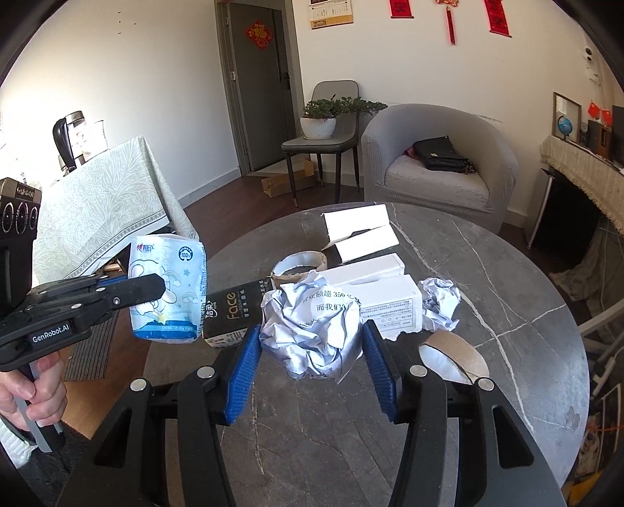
How much distance lies between the crumpled paper ball at pixel (312, 324) and the black box at pixel (234, 312), point to point in feet? approx. 0.4 feet
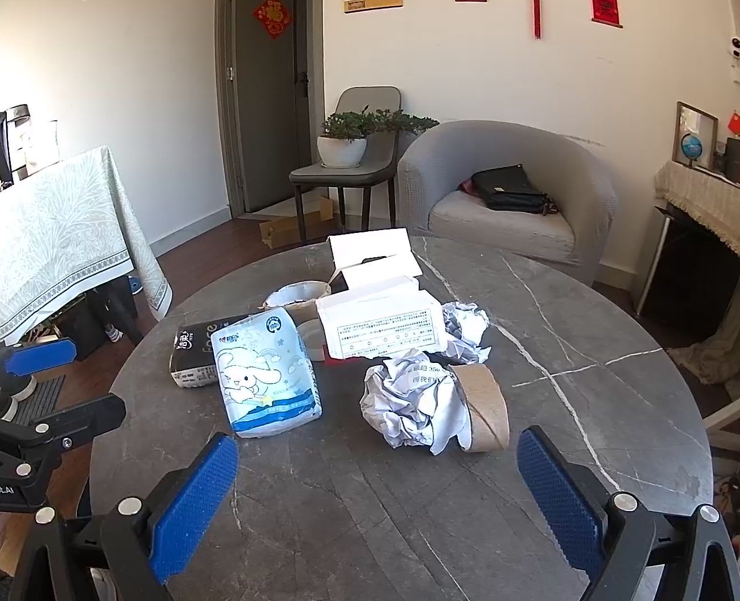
How much distance lies between the paper ball at pixel (411, 402) and point (261, 190), point to point in feet? approx. 8.7 feet
